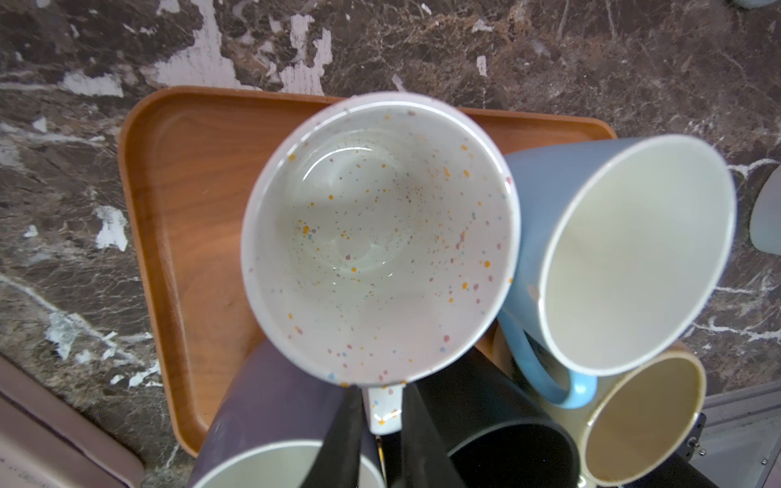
Prompt: What's the offset between my fingertips and the speckled white mug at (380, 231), per axis of my own frame (cm)? Digits only. Count right and down and forward as positive.
Response: +0, -2, +9

